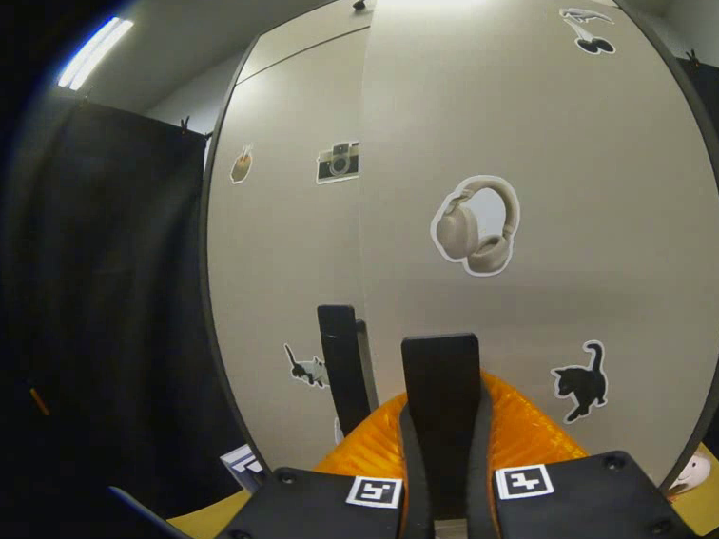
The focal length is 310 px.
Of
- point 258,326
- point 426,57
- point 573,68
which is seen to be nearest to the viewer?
point 573,68

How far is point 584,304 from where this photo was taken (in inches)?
4.81

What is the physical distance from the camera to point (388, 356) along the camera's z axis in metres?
0.171

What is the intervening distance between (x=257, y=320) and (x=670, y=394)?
355mm

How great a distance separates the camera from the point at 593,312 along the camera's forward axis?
12.0cm

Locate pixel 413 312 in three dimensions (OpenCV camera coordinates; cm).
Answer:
(2.8, 2.6, 15.9)

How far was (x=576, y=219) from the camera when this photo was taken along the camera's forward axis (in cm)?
12.2

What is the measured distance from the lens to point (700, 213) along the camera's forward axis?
0.280ft

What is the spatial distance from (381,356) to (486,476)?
117 millimetres

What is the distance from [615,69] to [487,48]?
0.287 feet

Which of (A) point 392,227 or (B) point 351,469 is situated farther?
(A) point 392,227

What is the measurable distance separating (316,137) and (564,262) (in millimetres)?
243

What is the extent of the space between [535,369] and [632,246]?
0.093m

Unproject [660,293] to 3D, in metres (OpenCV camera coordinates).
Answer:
(0.156, 0.016, 0.102)

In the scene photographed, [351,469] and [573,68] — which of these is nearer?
[351,469]

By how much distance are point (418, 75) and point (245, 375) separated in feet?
1.206

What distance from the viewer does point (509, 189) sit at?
0.442ft

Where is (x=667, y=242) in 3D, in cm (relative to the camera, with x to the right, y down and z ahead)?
(15.9, -1.6, 9.9)

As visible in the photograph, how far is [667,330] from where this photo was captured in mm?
100

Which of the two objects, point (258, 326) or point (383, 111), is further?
point (258, 326)

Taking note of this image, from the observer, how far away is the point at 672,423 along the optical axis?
0.294 ft

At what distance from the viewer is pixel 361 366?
0.211 metres

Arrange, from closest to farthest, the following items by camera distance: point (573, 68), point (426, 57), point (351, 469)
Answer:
1. point (351, 469)
2. point (573, 68)
3. point (426, 57)
